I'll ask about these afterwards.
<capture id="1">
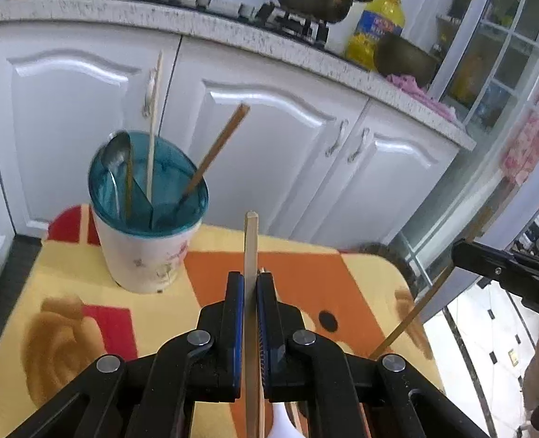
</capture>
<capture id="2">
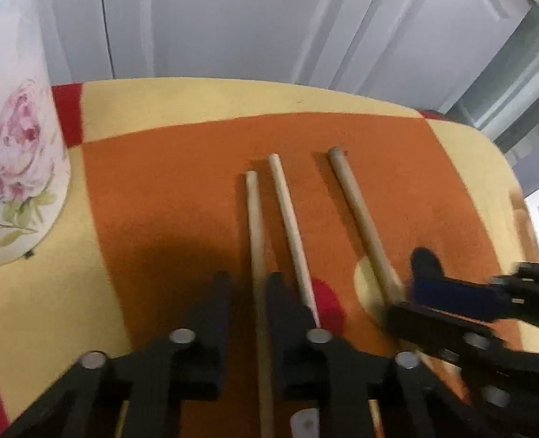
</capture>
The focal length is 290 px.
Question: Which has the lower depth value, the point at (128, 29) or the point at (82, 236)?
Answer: the point at (82, 236)

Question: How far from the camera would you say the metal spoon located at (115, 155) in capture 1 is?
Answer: 25.5 centimeters

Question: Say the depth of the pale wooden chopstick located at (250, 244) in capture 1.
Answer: 13.1 centimeters

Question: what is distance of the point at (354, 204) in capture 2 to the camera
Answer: 16.1 centimeters

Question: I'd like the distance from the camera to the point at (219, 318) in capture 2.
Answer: 9.0 centimeters

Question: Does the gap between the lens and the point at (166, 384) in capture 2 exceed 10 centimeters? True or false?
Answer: false

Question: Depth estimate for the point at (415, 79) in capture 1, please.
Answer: 77.3 centimeters

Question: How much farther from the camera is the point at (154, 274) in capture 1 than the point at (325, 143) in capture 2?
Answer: 10.1 centimeters

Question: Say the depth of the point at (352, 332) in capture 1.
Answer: 37.7 centimeters

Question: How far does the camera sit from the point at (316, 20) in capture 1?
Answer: 65.8 centimeters

